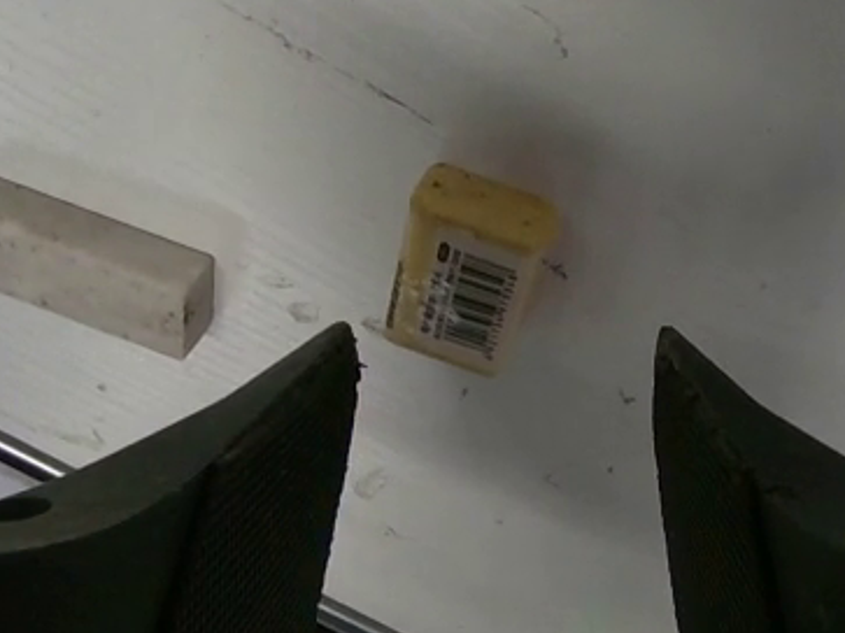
Input: Give your best guess for how wide the barcode label at [471, 294] is.
Output: 1.4 cm
Input: Give the 3D distance separating the barcode label at [471, 294] and the beige eraser at [5, 236].
Output: 9.3 cm
